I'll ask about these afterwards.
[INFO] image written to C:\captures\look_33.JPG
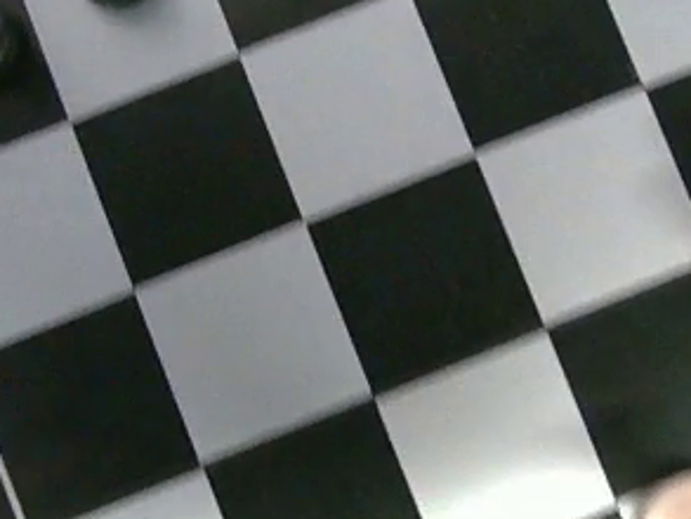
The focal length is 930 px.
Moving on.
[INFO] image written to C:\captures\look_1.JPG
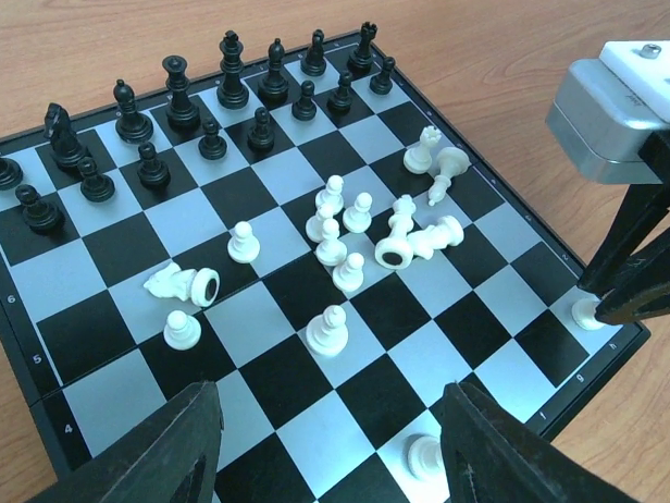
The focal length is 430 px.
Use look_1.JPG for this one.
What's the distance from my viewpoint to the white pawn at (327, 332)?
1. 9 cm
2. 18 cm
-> 2
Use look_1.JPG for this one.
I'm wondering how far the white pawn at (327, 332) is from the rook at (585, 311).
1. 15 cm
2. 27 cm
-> 1
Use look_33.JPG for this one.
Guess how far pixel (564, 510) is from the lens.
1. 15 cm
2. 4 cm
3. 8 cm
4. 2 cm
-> 1
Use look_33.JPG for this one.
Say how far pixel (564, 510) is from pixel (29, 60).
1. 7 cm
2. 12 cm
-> 2
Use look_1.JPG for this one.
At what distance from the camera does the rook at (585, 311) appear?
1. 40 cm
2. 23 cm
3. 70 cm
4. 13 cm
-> 2
